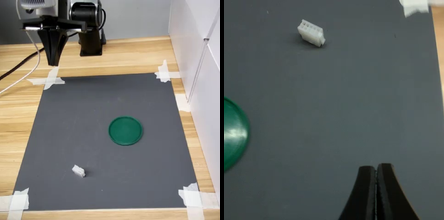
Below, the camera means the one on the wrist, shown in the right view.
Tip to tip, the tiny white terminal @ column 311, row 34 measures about 0.032 m.
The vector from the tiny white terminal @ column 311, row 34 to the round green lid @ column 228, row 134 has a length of 0.135 m.
